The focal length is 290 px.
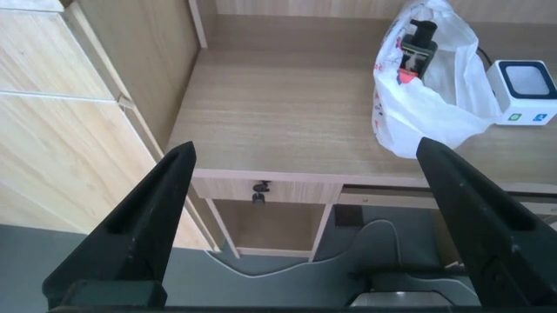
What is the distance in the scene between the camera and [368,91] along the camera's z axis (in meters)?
0.599

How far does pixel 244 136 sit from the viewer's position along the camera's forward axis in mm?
530

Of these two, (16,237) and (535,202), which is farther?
(16,237)

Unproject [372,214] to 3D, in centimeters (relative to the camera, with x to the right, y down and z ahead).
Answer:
(40.0, 21.9, 121.7)

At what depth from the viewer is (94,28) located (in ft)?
1.165

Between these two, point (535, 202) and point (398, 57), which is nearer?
point (398, 57)

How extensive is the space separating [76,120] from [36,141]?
148 millimetres

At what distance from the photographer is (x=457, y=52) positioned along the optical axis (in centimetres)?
55.3

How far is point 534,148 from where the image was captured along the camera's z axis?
1.709ft

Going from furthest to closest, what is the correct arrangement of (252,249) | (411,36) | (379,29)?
(252,249)
(379,29)
(411,36)

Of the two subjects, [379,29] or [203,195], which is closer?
[203,195]

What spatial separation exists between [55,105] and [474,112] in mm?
692

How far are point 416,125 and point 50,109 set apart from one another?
578mm

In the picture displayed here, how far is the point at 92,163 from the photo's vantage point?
0.594 meters

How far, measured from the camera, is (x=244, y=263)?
1.102m

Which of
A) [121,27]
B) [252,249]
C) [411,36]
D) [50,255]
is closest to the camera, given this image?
[121,27]

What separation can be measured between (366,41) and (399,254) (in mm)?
814

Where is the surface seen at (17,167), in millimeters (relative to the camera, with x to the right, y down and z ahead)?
(-586, 11, 656)

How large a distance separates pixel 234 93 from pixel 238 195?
0.207m

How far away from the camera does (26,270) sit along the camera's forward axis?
1.131m

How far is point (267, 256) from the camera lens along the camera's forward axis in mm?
1117

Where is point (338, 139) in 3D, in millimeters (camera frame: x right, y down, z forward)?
(111, -41, 527)

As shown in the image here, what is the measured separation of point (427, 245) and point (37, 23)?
4.196ft
